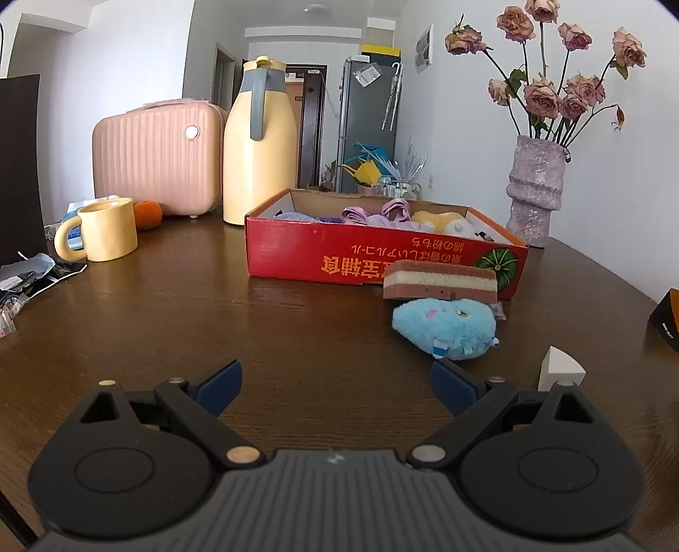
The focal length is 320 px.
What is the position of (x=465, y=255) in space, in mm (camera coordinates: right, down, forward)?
(139, -31, 327)

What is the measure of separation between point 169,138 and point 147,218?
0.531ft

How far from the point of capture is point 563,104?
1.378ft

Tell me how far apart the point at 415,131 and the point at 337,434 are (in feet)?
8.173

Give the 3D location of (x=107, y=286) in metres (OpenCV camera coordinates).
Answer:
(-0.277, 0.002, 0.309)

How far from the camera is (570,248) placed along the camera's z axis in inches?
25.88

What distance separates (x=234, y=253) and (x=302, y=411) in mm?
293

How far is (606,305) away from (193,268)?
0.605 metres

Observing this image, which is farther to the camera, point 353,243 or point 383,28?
point 383,28

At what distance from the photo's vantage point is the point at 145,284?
1.060ft

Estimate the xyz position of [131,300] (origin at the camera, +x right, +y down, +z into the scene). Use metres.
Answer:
(-0.221, 0.017, 0.288)

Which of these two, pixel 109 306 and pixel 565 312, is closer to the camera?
pixel 109 306

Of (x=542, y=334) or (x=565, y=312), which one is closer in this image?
(x=542, y=334)

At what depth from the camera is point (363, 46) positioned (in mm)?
2616

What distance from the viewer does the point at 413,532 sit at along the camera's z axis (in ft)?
0.126

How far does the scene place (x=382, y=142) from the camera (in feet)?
9.508

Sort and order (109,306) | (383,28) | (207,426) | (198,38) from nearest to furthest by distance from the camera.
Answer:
(207,426), (109,306), (198,38), (383,28)

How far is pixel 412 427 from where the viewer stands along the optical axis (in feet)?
0.588

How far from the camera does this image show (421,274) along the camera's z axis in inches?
10.53

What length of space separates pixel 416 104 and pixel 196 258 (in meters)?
2.395

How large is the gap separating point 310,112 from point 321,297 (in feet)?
15.377

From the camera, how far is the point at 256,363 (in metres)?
0.225

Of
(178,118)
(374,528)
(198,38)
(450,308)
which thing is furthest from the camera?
(198,38)
